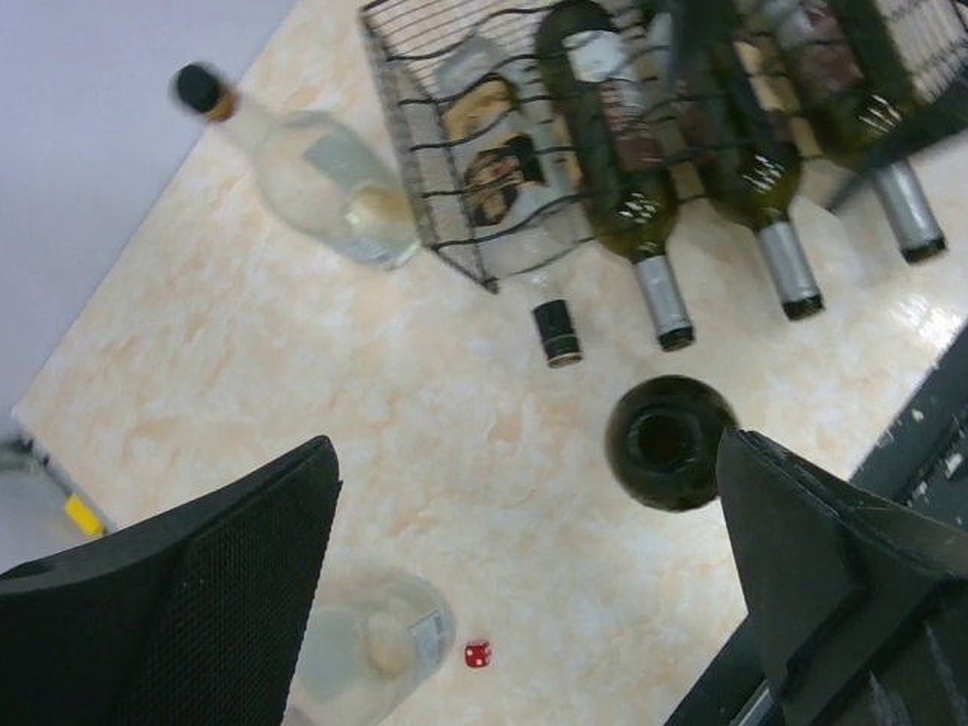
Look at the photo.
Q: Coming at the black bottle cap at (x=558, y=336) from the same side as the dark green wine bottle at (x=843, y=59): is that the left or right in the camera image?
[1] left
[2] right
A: 2
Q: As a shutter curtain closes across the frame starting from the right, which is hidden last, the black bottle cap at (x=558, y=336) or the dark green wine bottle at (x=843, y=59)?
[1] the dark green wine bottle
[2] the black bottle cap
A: 2
